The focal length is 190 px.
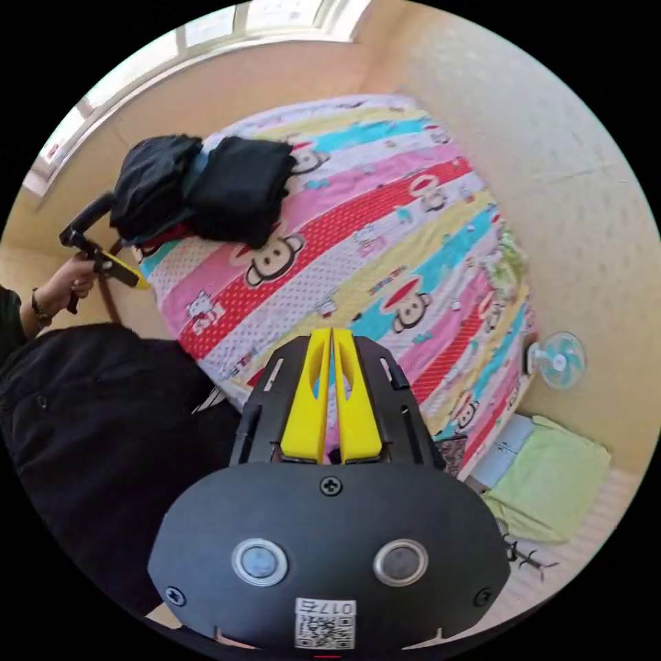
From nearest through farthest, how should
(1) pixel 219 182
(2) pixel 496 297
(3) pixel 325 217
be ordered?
(1) pixel 219 182, (3) pixel 325 217, (2) pixel 496 297

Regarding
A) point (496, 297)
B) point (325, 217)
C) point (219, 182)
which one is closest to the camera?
point (219, 182)

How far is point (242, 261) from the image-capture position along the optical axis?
0.517m

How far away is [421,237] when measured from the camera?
0.650 meters

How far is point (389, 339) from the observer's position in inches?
25.32

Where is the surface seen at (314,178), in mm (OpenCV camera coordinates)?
(-57, -561, 536)

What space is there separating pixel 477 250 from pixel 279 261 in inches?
36.83

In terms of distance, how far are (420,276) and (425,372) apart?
1.215 feet

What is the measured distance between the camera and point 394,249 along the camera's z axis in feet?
2.046

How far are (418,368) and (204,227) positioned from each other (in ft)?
2.894

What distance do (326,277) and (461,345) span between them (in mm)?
654

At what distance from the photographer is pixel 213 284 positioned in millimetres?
501

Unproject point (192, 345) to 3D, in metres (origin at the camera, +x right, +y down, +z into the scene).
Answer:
(-0.417, 0.021, 0.494)

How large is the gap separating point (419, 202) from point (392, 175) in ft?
0.523

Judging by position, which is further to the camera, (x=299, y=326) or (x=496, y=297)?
(x=496, y=297)

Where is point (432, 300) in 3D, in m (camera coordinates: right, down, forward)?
(0.398, -0.149, 0.680)

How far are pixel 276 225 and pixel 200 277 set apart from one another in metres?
0.285

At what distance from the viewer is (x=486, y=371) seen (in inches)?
31.99

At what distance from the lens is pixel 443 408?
2.428 ft

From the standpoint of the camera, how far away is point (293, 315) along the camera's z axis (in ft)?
1.845

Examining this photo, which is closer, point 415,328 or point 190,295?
point 190,295

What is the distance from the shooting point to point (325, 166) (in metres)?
0.538
